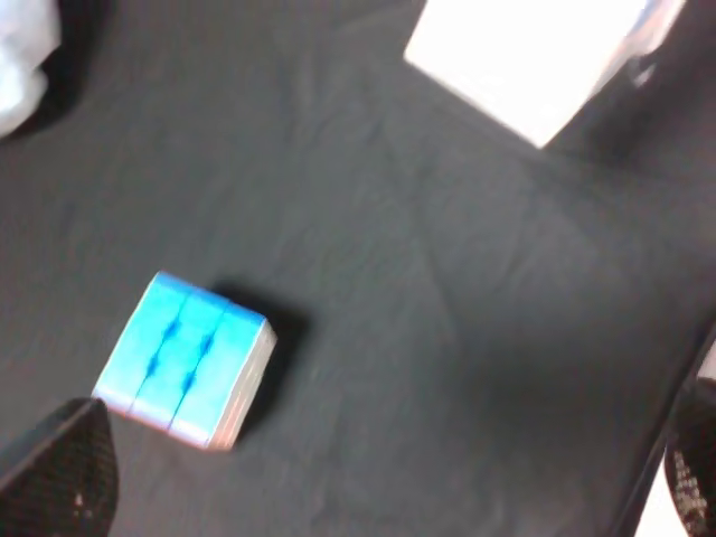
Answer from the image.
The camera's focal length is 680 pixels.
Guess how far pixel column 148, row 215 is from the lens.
About 15.3 in.
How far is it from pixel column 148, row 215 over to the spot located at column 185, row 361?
About 4.5 in.
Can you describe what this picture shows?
A blue-topped block sits on a dark, slightly wrinkled surface, with white objects partly in view along the top and dark gripper fingers at the lower corners.
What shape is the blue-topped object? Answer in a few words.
A cube-like block
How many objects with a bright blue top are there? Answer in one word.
One
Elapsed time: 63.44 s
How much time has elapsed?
The elapsed time is 63.44 s.
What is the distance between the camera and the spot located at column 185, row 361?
About 12.1 in.
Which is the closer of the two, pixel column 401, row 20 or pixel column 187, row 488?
Pixel column 187, row 488.
